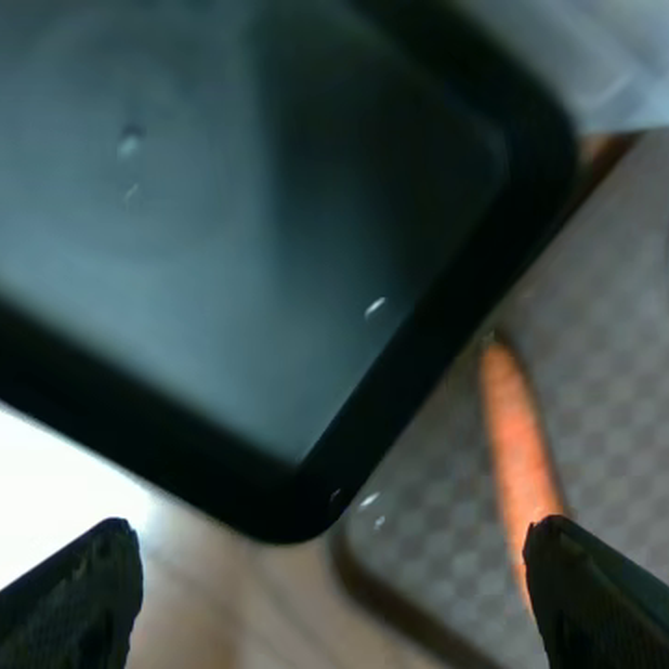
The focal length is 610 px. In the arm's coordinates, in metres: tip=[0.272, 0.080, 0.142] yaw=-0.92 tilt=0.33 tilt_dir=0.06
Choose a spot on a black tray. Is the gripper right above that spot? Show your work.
Black tray: at (355, 127)
Where the gripper would land: (257, 351)
Offset right in the picture ≈ 0.038 m
Offset up in the picture ≈ 0.086 m
Picture right, in the arm's axes = (cos(yaw), sin(yaw)) = (cos(-0.92), sin(-0.92)) = (0.606, -0.796)
Picture up, in the arm's axes = (-sin(yaw), cos(yaw)) = (0.796, 0.606)
Move = offset right × picture right + offset up × picture up = 0.038 × (0.606, -0.796) + 0.086 × (0.796, 0.606) = (0.091, 0.022) m
Target = tip + move = (0.272, 0.080) + (0.091, 0.022) = (0.363, 0.102) m
Length of the move = √(0.091² + 0.022²) = 0.094 m
Lined up (within 0.02 m)? 0.094 ≥ 0.02, so no
